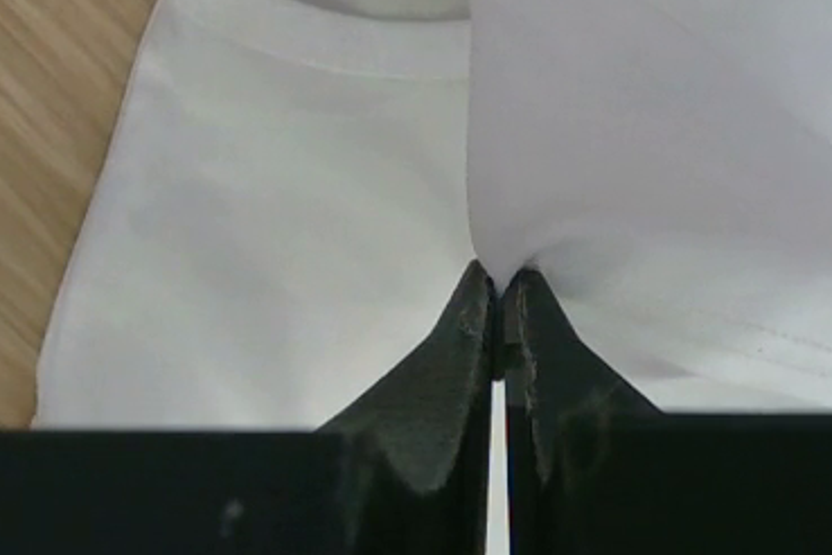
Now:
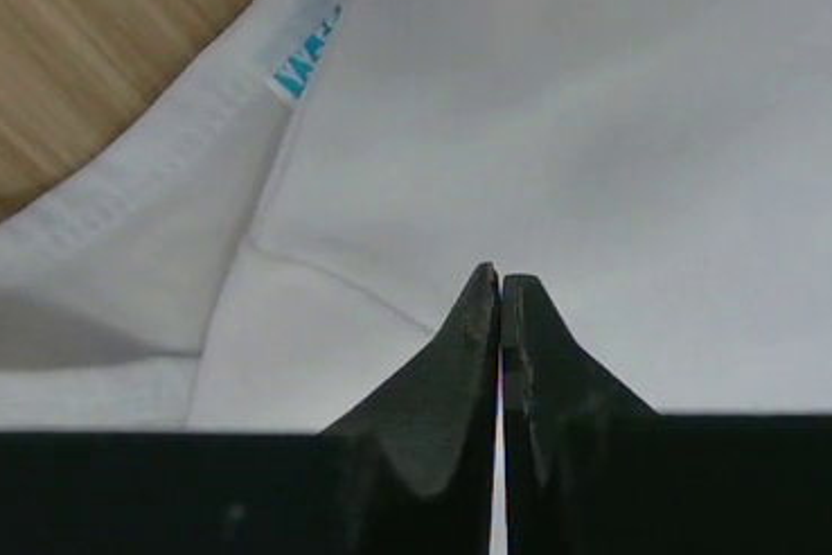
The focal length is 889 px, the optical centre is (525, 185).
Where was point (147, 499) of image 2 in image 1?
on the gripper
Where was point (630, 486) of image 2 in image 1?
on the gripper
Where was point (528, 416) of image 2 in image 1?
on the gripper
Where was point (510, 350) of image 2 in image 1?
on the gripper
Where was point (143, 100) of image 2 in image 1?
out of view
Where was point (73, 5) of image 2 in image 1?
out of view
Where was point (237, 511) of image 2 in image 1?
on the gripper
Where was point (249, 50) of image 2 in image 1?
out of view
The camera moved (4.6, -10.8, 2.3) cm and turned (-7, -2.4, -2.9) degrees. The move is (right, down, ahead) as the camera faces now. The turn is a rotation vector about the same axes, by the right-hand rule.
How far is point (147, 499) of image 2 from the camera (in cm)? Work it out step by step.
In image 1: it moves with the camera, so can't triangulate
Depth by eye ≈ 3.2 cm
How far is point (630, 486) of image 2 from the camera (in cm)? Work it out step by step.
In image 1: it moves with the camera, so can't triangulate
Depth by eye ≈ 3.3 cm
